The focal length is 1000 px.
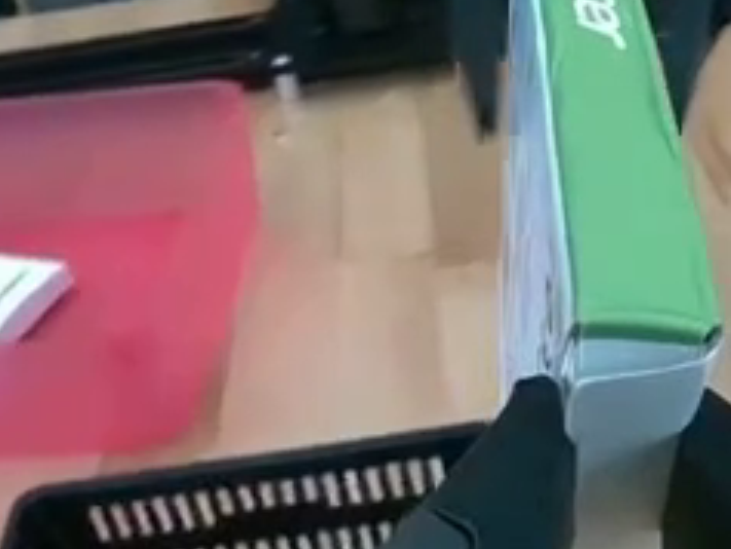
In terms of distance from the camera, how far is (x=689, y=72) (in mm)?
205

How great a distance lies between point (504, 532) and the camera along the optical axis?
0.229 feet

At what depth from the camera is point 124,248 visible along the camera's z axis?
0.525m

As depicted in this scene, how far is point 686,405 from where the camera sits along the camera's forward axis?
87 millimetres

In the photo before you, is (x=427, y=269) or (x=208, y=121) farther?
(x=208, y=121)

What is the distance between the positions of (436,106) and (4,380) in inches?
11.76

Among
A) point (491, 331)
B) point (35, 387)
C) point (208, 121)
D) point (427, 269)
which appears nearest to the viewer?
point (35, 387)

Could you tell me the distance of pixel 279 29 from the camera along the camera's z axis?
634mm

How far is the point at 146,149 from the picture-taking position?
0.518 metres

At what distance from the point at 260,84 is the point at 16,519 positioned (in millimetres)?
377

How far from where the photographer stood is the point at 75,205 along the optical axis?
543 mm

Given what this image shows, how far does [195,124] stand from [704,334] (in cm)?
44.6

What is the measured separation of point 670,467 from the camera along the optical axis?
0.091 metres

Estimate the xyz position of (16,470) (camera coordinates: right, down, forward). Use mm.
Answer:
(-137, 78, 419)

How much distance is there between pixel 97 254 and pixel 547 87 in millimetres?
443

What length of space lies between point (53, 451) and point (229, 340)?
0.085m

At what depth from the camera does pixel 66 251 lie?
531 mm

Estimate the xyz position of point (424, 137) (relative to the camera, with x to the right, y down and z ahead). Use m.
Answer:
(0.034, -0.077, 0.561)

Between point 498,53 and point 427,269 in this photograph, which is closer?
point 498,53

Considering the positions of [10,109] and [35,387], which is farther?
[10,109]

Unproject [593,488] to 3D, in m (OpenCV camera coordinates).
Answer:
(0.022, 0.021, 0.095)

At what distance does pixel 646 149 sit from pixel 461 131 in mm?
468

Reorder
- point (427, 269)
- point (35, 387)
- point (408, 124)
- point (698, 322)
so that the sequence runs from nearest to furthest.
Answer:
point (698, 322)
point (35, 387)
point (427, 269)
point (408, 124)
